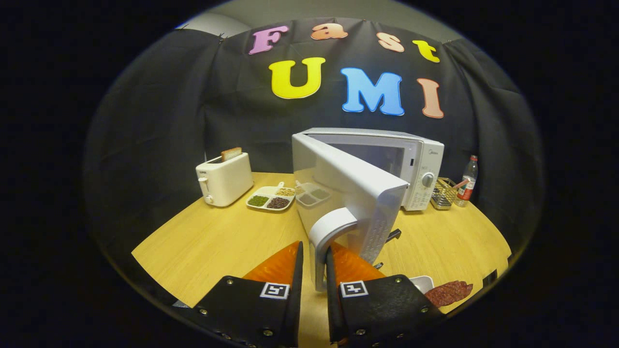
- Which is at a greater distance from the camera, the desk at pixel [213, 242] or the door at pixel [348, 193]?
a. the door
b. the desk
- b
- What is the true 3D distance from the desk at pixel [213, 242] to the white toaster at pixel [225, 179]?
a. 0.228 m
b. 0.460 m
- a
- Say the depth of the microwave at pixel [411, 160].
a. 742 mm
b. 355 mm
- b
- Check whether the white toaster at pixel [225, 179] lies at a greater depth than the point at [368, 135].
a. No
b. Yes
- b
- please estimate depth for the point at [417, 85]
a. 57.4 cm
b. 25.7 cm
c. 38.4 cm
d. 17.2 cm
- a
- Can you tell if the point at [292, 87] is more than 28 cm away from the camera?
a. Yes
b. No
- a
